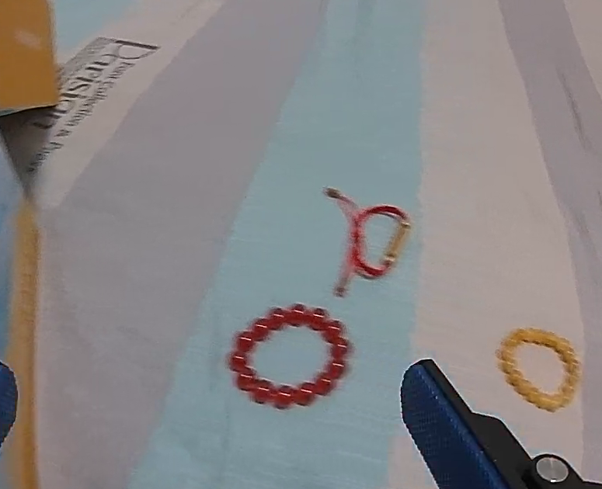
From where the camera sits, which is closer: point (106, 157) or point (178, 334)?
point (178, 334)

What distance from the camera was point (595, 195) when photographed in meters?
0.45

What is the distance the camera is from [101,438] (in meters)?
0.26

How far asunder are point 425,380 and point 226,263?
254 millimetres

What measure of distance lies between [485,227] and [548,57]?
0.42m

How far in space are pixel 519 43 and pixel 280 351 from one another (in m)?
0.61

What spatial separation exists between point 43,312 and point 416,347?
0.26 meters

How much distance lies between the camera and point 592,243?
1.311 ft

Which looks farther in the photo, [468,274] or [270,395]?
[468,274]

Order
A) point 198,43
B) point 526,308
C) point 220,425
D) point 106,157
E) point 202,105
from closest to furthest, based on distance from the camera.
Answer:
point 220,425
point 526,308
point 106,157
point 202,105
point 198,43

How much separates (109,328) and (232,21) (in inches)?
18.45

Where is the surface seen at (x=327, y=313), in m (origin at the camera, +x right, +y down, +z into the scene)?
(0.019, 0.047, 0.328)

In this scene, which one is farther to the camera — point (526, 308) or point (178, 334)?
point (526, 308)

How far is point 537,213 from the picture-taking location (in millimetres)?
415

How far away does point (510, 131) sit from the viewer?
0.50 metres

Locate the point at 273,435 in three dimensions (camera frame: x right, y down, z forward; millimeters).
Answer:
(-14, 115, 275)

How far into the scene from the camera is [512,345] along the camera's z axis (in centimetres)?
32.1

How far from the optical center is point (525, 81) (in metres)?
0.57

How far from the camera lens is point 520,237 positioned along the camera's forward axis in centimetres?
39.4

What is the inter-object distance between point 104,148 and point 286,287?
222mm

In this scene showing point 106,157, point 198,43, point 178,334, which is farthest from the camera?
point 198,43

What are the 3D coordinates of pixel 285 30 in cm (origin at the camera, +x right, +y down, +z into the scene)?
(-1.3, -28.1, 59.0)

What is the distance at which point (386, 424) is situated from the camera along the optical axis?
284 mm
